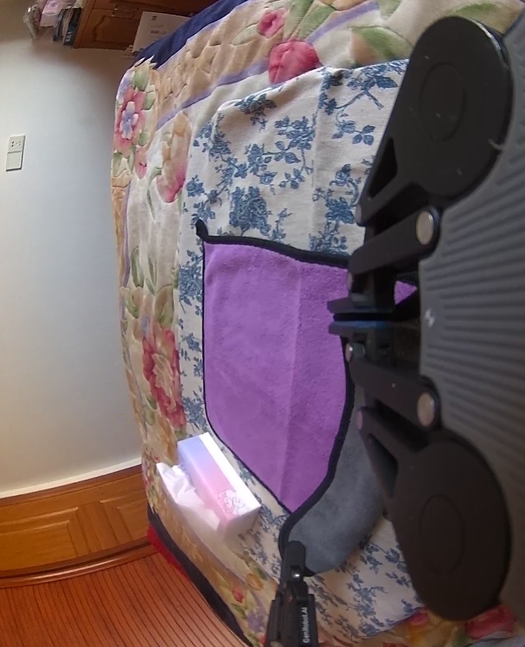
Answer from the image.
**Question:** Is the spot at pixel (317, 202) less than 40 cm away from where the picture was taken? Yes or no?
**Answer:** Yes

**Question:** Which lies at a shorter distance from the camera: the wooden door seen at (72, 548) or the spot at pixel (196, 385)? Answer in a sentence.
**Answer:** The nearer one is the spot at pixel (196, 385).

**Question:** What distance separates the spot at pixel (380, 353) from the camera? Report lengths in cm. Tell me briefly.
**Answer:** 8.9 cm, roughly.

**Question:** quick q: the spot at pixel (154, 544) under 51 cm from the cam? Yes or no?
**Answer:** No

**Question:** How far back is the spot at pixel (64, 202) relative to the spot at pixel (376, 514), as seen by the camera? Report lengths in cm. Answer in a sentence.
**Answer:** The spot at pixel (64, 202) is farther by 96.6 cm.

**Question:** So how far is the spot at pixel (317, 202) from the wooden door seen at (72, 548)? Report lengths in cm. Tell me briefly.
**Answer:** Approximately 189.5 cm.

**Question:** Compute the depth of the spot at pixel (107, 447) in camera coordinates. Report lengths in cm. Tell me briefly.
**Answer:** Roughly 169.6 cm.

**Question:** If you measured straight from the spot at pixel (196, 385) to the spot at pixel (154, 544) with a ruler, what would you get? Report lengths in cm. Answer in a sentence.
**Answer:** The distance is about 82.0 cm.

